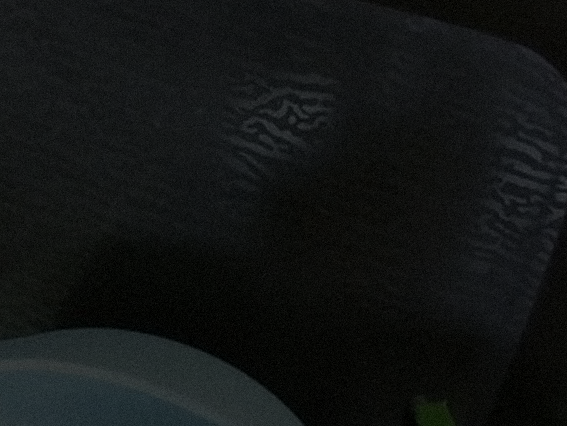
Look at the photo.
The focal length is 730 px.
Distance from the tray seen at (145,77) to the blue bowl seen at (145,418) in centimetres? 7.5 cm
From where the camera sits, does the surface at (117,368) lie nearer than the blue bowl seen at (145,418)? Yes
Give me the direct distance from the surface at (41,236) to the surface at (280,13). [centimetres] 7.5 cm
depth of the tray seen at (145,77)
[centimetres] 15.2 cm
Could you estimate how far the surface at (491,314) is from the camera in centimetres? 15.8 cm
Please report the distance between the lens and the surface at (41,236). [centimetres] 16.4 cm
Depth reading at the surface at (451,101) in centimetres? 14.7 cm
